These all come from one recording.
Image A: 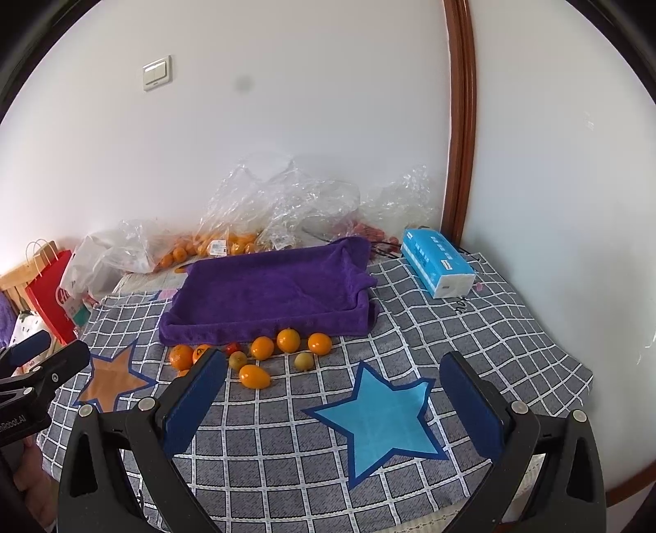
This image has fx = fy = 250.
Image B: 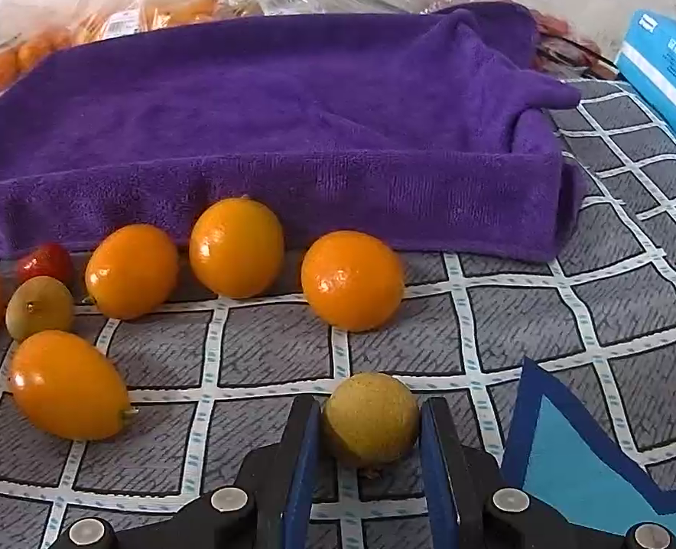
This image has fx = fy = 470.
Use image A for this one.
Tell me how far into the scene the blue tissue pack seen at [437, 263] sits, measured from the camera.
41.6 cm
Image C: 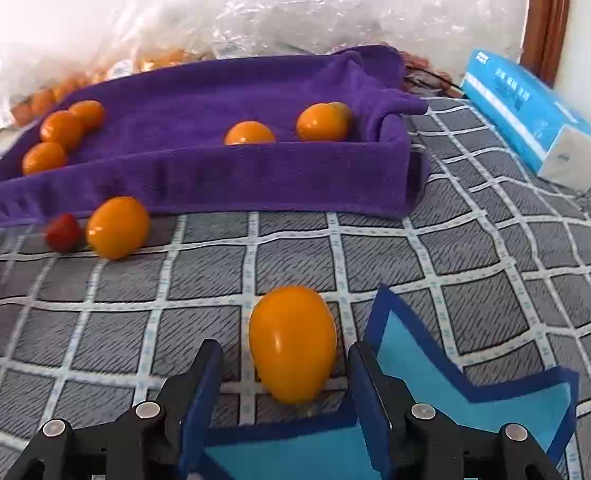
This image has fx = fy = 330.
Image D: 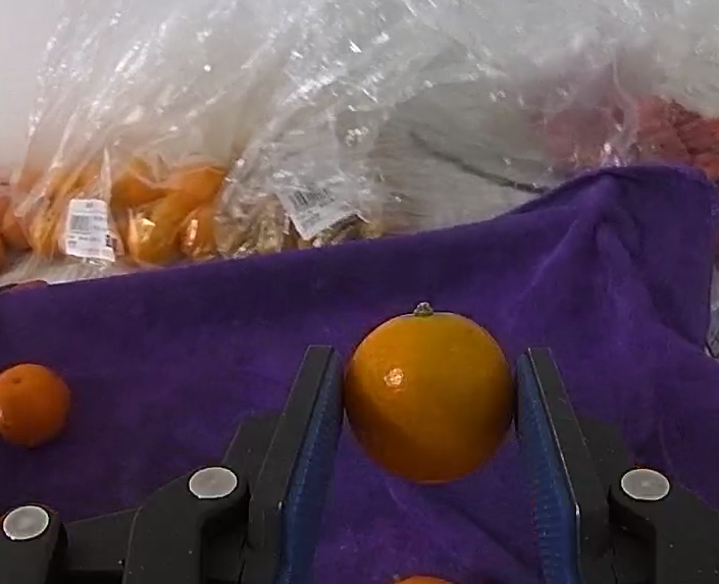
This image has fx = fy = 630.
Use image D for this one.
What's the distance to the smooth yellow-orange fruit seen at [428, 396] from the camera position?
10.8 cm
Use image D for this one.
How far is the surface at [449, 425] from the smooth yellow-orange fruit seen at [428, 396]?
0.6 cm
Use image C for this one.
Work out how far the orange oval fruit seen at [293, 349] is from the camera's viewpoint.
9.8 cm
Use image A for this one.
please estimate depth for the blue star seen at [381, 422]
25.8 cm
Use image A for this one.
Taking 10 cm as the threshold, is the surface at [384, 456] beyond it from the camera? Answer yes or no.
Yes
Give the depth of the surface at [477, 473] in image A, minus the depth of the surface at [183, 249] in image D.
-16.8 cm
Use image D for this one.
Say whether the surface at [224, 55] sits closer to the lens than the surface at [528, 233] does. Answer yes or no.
No
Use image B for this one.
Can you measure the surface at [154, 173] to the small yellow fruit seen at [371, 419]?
11.9 cm
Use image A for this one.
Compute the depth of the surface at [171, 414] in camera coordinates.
6.1 cm
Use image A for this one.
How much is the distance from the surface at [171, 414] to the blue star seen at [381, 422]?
25.7 cm
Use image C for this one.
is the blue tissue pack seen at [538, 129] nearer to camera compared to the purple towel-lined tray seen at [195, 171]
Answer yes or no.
No
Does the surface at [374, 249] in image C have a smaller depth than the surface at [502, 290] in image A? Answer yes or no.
Yes
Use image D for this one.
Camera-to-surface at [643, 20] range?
21.9 cm
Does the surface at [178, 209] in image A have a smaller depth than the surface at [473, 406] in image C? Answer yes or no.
No
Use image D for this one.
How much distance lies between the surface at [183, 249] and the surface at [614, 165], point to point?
23.9 cm
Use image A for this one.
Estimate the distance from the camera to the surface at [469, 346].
33.8 cm
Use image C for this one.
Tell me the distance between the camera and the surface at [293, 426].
9.8 cm
